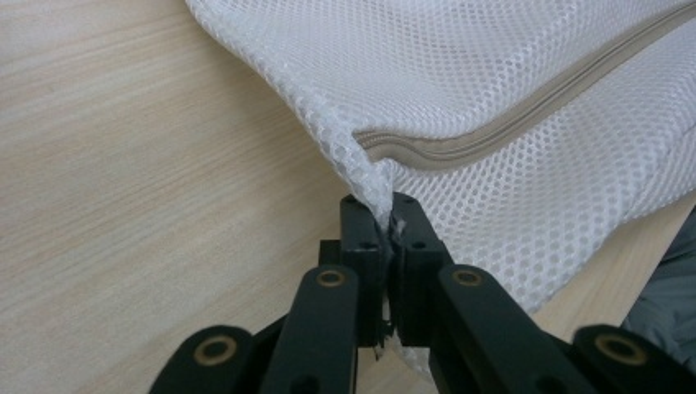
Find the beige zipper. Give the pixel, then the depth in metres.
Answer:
(458, 148), 0.146 metres

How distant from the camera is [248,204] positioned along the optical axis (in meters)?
0.136

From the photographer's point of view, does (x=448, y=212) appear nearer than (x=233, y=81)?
Yes

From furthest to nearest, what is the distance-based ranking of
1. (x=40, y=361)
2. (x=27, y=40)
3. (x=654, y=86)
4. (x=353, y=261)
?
(x=654, y=86), (x=27, y=40), (x=40, y=361), (x=353, y=261)

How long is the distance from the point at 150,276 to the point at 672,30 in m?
0.290

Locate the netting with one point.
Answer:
(508, 74)

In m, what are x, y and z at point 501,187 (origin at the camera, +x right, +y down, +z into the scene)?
(0.064, -0.004, 0.147)

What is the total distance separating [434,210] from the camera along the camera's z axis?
0.135 m

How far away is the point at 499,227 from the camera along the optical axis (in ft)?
0.427

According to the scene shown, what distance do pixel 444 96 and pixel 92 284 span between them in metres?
0.153

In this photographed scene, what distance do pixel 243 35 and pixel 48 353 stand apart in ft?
0.410

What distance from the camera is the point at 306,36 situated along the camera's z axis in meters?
0.171

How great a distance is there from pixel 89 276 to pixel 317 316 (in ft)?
0.305

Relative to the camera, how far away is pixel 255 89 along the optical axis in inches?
6.26

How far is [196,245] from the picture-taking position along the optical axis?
0.125 m

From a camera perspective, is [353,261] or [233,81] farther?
[233,81]

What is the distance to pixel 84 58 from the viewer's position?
0.144 meters

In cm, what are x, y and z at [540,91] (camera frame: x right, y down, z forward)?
(9.3, -5.1, 17.1)

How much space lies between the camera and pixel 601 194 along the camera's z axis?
12.9cm
